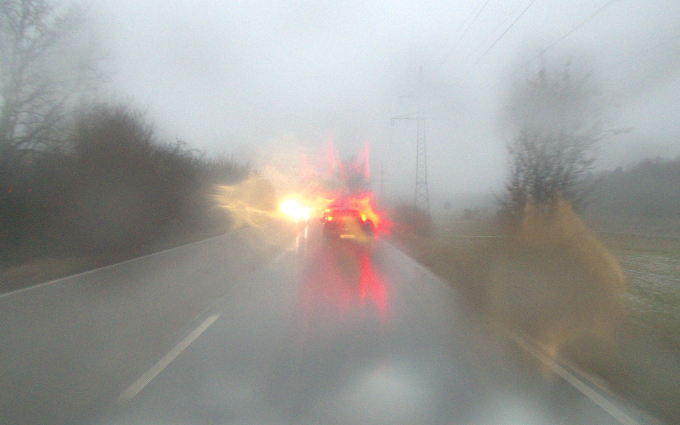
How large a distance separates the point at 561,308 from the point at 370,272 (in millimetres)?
11793

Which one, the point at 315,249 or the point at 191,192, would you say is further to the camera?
the point at 191,192

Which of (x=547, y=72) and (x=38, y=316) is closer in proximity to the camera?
(x=38, y=316)

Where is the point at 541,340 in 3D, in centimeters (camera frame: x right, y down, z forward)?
(236, 142, 742)

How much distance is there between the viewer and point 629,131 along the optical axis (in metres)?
19.1

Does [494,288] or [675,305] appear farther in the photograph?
[675,305]

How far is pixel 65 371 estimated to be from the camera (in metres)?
6.01

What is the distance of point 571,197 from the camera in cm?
1800

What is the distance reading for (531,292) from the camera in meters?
9.49

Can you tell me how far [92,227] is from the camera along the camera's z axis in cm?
2705

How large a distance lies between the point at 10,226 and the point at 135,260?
7.17m

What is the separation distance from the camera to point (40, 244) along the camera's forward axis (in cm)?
2193

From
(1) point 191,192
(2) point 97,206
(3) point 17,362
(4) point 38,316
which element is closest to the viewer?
(3) point 17,362

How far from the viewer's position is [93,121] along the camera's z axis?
3341 centimetres

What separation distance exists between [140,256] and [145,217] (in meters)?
20.0

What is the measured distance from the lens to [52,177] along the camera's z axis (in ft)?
79.6

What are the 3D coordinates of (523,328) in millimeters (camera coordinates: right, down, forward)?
(2301, 1391, 7971)

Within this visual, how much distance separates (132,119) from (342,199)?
68.9 ft

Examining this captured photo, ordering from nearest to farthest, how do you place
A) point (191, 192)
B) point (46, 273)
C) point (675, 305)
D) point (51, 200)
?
point (46, 273)
point (51, 200)
point (675, 305)
point (191, 192)

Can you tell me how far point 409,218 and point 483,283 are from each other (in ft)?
118

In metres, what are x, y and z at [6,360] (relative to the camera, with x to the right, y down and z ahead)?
(-3.13, 1.32, 6.04)

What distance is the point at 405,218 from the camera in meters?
48.0

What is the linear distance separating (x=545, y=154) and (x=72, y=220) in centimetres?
1760
